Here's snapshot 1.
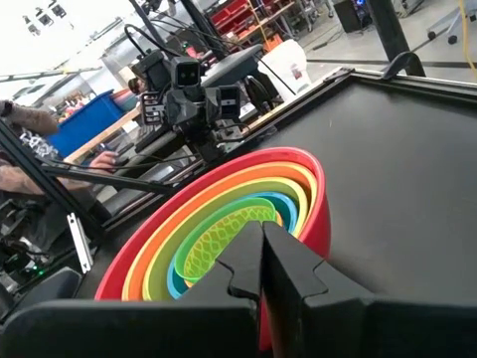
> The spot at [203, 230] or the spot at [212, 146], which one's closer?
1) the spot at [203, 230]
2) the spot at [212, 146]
1)
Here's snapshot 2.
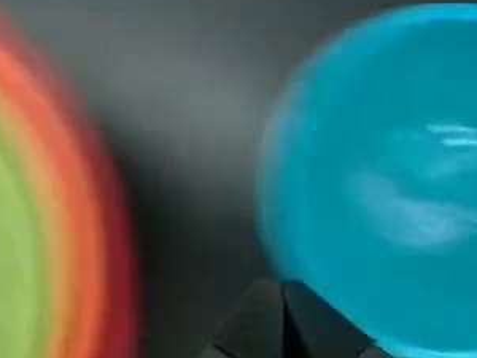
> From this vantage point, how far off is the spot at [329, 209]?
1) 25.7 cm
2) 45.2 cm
1)
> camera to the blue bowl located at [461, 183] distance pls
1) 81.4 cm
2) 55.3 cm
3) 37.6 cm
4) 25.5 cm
4)
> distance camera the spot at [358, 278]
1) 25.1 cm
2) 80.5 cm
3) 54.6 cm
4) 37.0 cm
1)
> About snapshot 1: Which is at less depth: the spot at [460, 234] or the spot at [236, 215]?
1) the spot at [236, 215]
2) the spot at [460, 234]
2)
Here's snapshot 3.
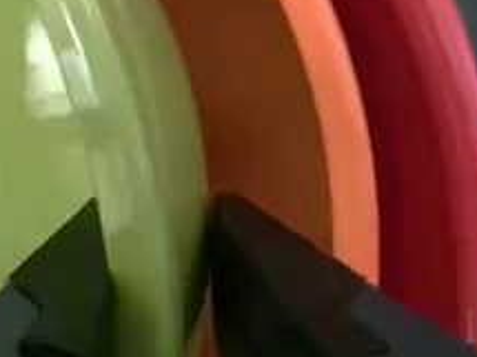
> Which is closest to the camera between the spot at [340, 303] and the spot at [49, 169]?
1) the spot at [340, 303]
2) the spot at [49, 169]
1)
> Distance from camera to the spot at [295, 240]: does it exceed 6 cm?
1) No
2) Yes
2)
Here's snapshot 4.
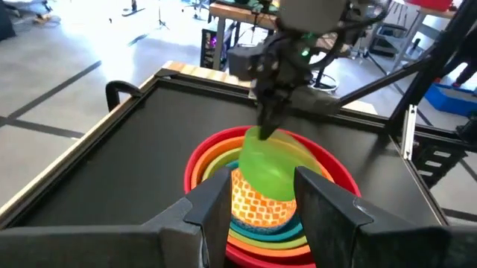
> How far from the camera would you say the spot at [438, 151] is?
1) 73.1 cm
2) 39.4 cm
1)
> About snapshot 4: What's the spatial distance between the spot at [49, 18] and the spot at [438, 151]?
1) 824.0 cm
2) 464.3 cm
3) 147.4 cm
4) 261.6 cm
2)
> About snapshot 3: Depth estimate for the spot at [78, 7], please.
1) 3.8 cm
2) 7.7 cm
2)
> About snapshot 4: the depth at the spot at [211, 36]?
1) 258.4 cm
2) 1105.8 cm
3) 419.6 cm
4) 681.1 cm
1)
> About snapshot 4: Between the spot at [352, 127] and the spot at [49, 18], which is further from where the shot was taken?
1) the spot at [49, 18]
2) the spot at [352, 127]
1)
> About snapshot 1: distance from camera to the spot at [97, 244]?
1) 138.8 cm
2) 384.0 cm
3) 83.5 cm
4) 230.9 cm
3)
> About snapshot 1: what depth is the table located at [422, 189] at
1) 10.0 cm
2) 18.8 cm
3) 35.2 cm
3)
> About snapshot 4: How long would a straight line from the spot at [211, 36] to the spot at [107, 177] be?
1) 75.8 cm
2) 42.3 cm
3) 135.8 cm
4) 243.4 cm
4)
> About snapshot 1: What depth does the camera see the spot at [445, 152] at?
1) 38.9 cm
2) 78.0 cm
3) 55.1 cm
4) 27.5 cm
1)
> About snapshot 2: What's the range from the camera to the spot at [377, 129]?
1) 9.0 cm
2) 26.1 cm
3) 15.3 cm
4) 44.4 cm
2)
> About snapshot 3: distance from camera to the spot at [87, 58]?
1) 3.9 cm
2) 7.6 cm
2)
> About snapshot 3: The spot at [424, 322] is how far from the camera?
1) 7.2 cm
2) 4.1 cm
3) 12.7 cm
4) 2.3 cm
1)
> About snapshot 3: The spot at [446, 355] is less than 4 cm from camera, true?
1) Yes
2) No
2)
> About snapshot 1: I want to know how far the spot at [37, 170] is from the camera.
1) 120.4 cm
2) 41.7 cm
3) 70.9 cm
3)
